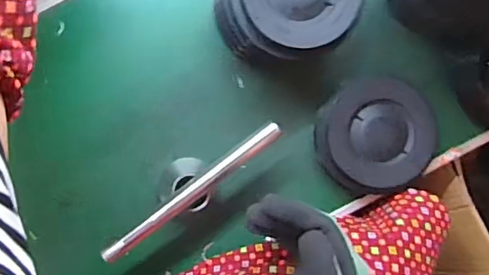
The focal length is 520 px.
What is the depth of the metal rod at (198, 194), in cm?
48.7
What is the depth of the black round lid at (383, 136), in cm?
53.5
